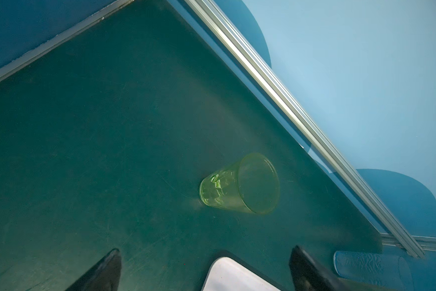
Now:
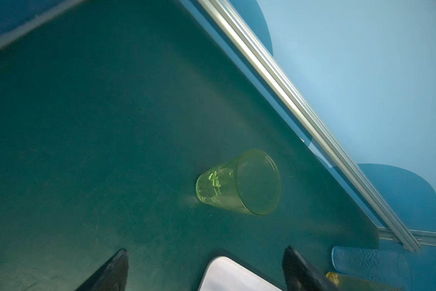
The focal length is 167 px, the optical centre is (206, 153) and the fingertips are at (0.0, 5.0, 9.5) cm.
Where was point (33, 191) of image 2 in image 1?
[51, 192]
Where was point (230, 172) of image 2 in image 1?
[231, 174]
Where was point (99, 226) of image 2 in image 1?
[109, 225]
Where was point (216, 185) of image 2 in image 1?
[218, 186]
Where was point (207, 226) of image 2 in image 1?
[210, 228]
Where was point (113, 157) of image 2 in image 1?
[123, 161]
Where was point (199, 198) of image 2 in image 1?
[203, 200]
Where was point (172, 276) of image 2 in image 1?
[177, 275]
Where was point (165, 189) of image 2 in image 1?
[170, 192]
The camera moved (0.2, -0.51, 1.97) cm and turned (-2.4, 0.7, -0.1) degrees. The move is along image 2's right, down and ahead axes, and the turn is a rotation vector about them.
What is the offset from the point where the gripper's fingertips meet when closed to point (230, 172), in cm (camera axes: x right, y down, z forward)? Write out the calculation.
In image 1: (231, 174)
Lens distortion: small
Without the rotation = (231, 174) rotated by (2.4, -0.7, 0.1) degrees = (229, 167)
Disparity in y = 167 - 172 = -5 px, too small to triangulate
Depth ~ 20.8 cm
Right of the camera = (x - centre x) * depth / focal length = (230 - 206) * 20.8 / 167 = 3.0 cm
Down from the camera = (y - centre y) * depth / focal length = (172 - 153) * 20.8 / 167 = 2.4 cm
From the fingertips = (right, down, depth) - fingertips = (3.0, 2.4, 20.8) - (0.0, 5.0, 9.5) = (3.0, -2.6, 11.3) cm
Is that point where the fingertips would close? no
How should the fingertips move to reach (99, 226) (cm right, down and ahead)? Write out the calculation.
In image 1: (109, 225)
Lens distortion: small
Without the rotation = (109, 225) rotated by (2.4, -0.7, 0.1) degrees = (108, 217)
Disparity in x = 108 - 99 = 9 px, too small to triangulate
Depth ~ 24.0 cm
Right of the camera ~ -15.4 cm
Down from the camera ~ 9.7 cm
From the fingertips = (right, down, depth) - fingertips = (-15.4, 9.7, 24.0) - (0.0, 5.0, 9.5) = (-15.4, 4.7, 14.5) cm
Is that point where the fingertips would close? no
